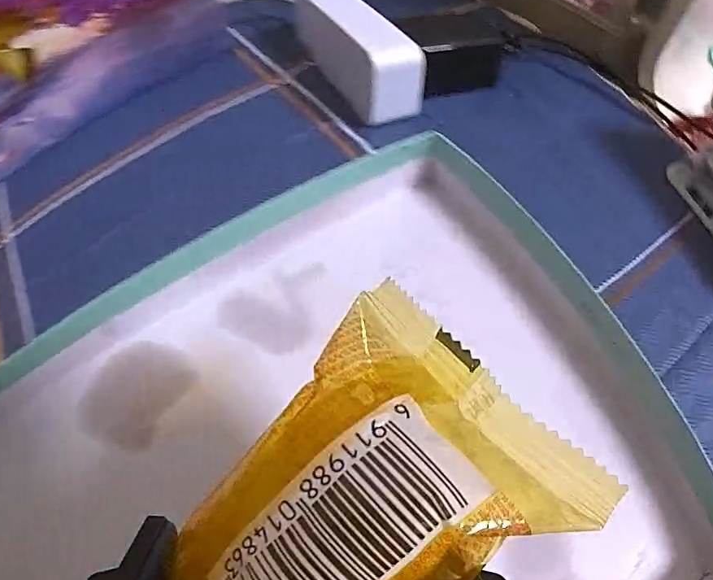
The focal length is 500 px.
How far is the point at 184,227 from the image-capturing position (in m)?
0.244

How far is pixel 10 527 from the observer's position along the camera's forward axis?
16.4 cm

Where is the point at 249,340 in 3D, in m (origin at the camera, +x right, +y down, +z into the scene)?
(-0.045, 0.021, 0.207)

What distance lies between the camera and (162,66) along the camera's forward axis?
12.12 inches

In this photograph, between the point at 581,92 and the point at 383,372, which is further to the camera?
the point at 581,92

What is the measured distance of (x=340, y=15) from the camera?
259 mm

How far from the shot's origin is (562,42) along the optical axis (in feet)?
0.987

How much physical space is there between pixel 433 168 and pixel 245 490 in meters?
0.190

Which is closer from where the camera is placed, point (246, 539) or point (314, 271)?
point (246, 539)

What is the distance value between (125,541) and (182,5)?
12.72 inches

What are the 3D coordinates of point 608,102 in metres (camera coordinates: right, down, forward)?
(0.169, -0.131, 0.288)

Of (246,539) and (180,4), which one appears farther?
(180,4)

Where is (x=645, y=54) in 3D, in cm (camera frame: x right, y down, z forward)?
(20.3, -17.3, 27.9)

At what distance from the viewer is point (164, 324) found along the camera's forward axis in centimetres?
21.3

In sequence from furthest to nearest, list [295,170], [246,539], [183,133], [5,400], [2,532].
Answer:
[183,133], [295,170], [5,400], [2,532], [246,539]

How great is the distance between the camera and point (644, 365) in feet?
0.554

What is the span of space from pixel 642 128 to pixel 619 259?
4.71 inches

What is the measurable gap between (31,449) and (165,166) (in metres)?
0.171

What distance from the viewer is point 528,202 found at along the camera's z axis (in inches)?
9.56

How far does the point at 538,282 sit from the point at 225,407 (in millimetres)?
143

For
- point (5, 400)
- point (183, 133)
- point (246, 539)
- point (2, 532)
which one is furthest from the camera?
point (183, 133)

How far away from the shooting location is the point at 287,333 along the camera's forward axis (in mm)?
208
